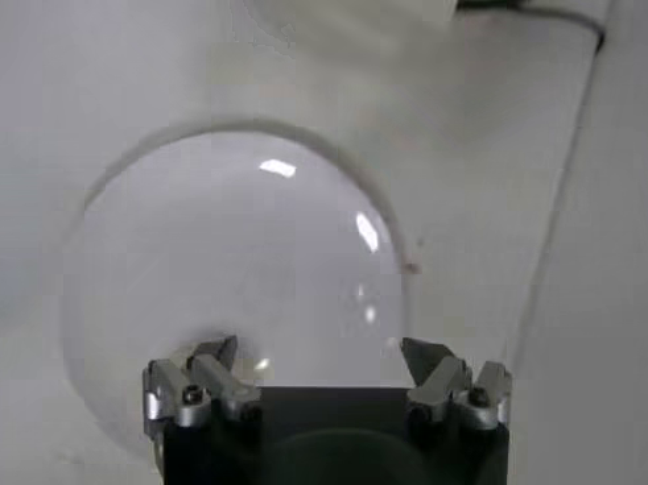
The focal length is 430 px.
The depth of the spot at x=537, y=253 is 489 millimetres.
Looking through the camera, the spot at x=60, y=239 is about 363 millimetres away.
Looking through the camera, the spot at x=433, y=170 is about 452 millimetres away.
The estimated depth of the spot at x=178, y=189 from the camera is 381 millimetres.
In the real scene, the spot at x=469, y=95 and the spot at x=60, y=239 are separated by 423 millimetres, point to point.
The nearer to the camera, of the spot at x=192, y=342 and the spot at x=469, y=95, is the spot at x=192, y=342.
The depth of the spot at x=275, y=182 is 404 millimetres.
